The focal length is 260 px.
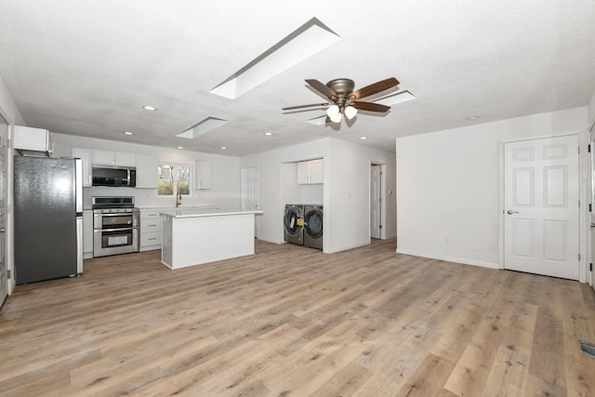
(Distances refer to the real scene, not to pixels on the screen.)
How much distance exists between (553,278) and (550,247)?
0.43 metres

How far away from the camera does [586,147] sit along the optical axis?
3.51 m

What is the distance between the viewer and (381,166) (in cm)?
713

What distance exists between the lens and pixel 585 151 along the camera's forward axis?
3.51m

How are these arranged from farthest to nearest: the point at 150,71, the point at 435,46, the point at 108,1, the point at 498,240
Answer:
the point at 498,240, the point at 150,71, the point at 435,46, the point at 108,1

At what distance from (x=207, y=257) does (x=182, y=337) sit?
2.48 meters

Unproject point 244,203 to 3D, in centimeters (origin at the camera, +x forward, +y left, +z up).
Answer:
(779, 160, -14)

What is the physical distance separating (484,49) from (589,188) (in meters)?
2.88

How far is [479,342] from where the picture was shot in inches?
82.0

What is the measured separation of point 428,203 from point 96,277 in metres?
5.60

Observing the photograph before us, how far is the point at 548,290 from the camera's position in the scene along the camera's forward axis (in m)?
3.24

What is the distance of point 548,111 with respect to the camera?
12.0ft

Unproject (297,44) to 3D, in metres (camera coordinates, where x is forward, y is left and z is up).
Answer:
(2.28, 0.00, 1.35)

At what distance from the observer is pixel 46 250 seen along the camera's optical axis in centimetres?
352

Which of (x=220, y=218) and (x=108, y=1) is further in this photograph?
(x=220, y=218)

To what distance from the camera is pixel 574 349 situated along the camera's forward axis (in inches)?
78.4

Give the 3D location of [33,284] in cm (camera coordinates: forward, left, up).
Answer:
(341, 346, -113)

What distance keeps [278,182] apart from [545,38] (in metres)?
5.13

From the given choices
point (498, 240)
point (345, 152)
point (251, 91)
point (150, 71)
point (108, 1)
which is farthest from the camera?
point (345, 152)

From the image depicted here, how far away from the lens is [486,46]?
2072mm

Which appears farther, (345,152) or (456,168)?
(345,152)

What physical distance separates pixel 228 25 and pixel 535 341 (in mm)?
3369

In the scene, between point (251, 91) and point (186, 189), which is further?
point (186, 189)
